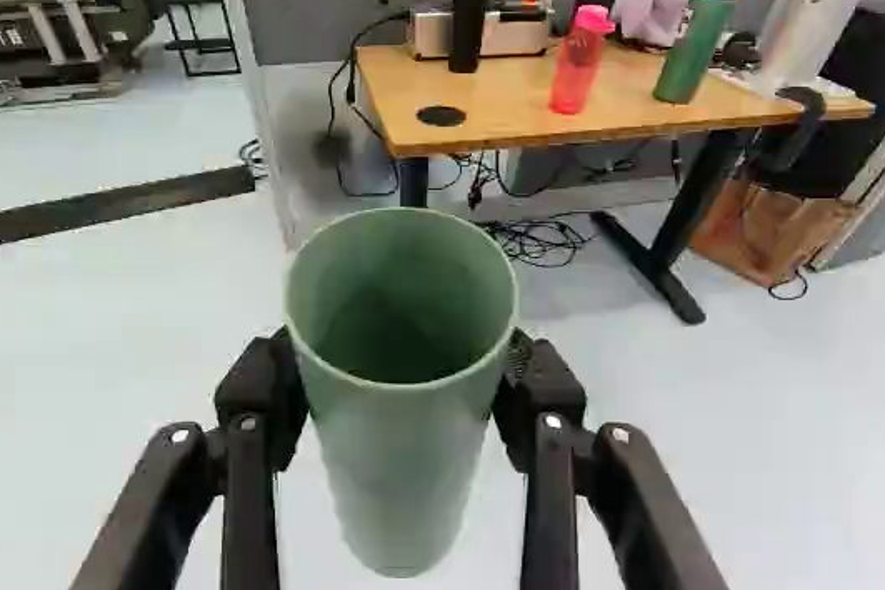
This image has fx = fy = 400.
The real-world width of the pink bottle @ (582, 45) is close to 6.9 centimetres.
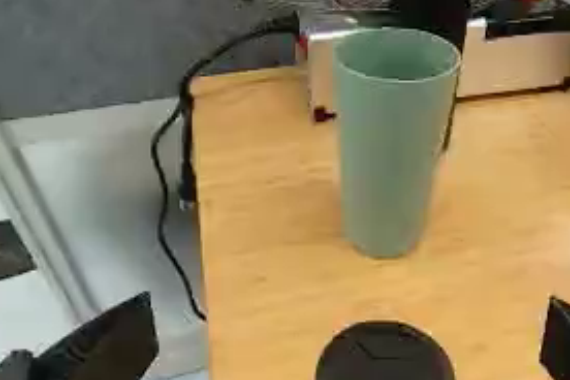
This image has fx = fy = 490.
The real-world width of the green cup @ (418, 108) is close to 7.4 centimetres.
